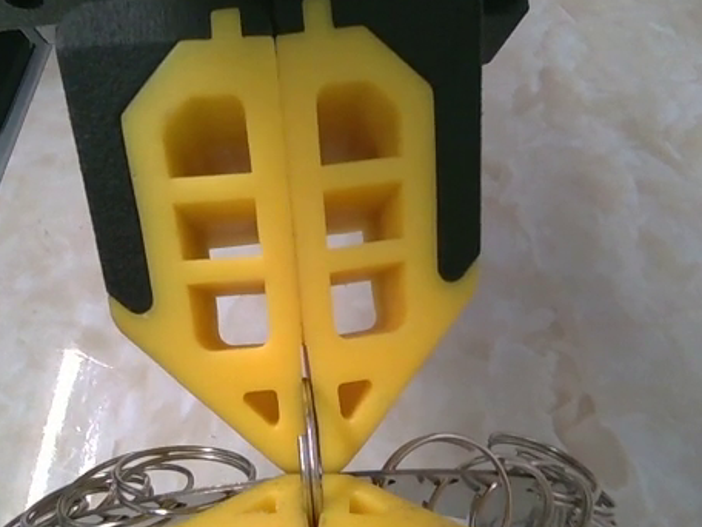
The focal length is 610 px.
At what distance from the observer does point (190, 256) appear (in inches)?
3.36

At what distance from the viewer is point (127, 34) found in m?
0.075

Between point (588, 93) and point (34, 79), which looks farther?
point (588, 93)

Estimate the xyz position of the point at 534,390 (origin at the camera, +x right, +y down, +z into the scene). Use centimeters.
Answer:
(7.9, 5.5, 26.4)

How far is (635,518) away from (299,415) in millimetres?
205

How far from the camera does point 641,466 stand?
0.250 m

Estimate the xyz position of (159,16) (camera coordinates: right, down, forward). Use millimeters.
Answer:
(-24, -31, 75)

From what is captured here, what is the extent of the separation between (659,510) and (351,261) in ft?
0.720

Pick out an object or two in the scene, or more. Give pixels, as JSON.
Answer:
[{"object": "keyring", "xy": [514, 496]}]

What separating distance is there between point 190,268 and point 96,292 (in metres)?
0.213

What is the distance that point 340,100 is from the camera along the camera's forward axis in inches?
3.27

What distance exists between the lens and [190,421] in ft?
0.793

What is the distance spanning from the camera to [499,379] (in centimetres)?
26.6

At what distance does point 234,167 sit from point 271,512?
5.1 cm

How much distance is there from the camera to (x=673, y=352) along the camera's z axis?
0.922ft

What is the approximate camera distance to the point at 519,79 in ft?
1.250

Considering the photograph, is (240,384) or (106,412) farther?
(106,412)

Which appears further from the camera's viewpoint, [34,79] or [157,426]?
[34,79]
